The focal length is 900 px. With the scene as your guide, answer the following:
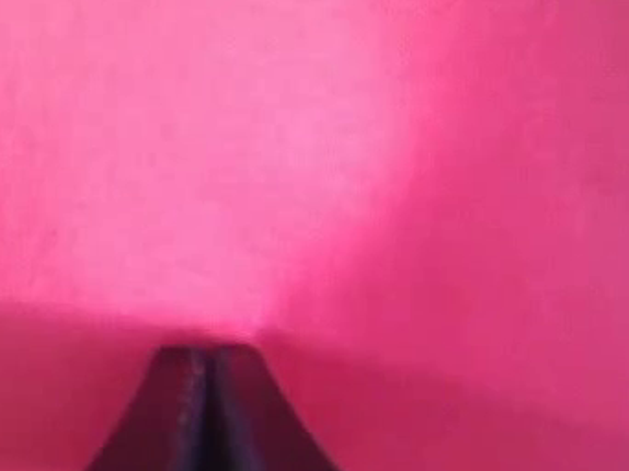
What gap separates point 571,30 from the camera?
0.10m

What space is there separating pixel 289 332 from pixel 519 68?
40mm

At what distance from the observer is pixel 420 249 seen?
110mm

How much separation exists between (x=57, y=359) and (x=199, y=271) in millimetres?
21

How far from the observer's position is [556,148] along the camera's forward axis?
107mm

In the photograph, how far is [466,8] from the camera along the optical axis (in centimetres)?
10.0

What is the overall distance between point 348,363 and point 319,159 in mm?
27

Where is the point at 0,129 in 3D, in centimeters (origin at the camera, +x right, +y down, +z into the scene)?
(-3.5, -1.2, 9.7)

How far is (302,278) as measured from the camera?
0.11 m

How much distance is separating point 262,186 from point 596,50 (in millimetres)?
40

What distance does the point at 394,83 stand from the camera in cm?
10.2

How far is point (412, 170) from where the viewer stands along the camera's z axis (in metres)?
0.11

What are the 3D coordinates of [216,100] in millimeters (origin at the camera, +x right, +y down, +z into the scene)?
(-11, -15, 100)

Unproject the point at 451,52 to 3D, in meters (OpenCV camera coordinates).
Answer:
(0.015, -0.020, 0.102)

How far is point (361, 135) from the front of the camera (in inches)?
4.07

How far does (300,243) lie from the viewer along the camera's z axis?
10.7 centimetres

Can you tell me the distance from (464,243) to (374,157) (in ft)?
0.05
